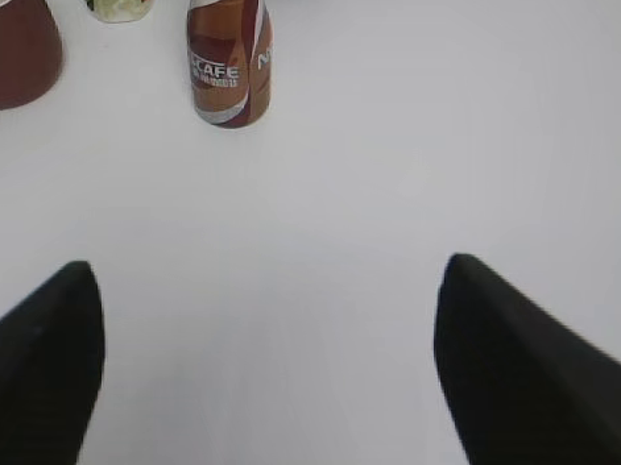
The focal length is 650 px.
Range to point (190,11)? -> Roughly 38.0 centimeters
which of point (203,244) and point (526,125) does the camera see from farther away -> Point (526,125)
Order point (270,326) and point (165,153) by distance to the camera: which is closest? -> Point (270,326)
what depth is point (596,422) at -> Roughly 7.4 centimeters
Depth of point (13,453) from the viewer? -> Roughly 8.2 centimeters
